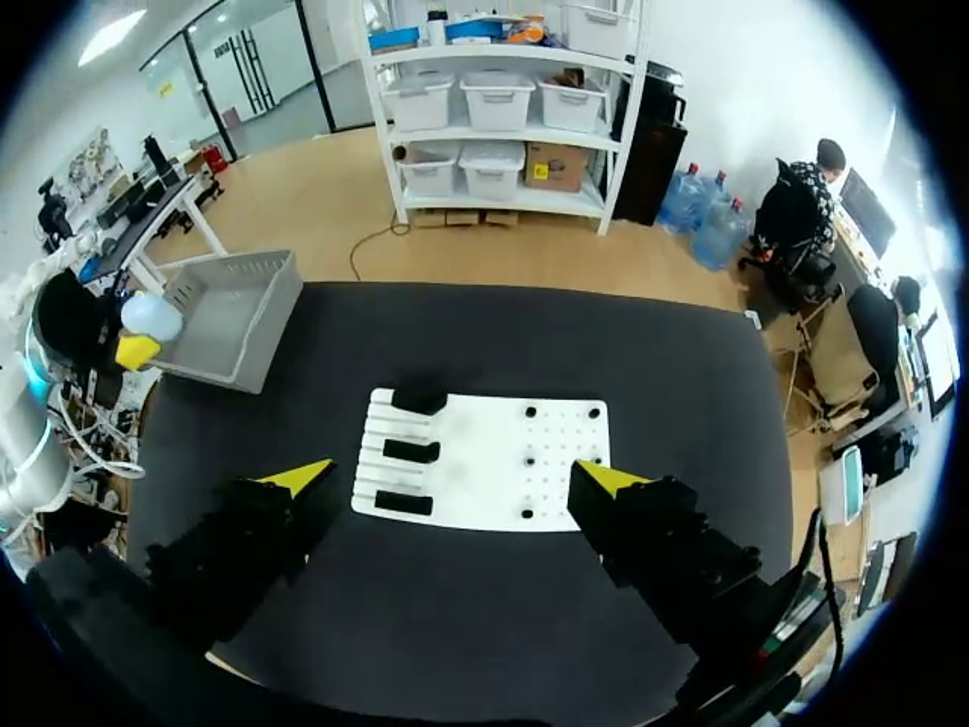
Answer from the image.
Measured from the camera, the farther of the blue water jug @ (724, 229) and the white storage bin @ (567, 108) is the blue water jug.
